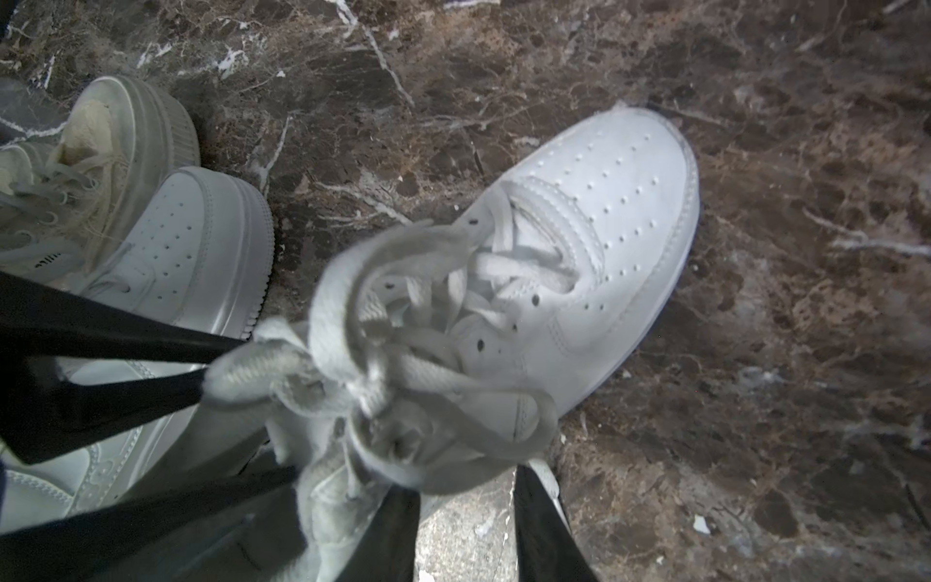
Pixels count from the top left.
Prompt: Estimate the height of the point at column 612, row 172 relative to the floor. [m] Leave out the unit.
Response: 0.031

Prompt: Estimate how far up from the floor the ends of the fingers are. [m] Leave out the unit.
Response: 0.088

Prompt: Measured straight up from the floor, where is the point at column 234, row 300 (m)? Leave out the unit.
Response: 0.023

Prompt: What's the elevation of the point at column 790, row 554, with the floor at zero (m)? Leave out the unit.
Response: 0.000

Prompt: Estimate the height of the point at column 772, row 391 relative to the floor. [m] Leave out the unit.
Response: 0.000

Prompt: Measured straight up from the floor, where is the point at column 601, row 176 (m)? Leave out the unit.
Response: 0.032

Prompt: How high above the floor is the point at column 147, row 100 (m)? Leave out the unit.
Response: 0.039

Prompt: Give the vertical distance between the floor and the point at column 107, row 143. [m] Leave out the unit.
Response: 0.048

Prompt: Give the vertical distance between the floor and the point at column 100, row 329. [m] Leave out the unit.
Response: 0.122

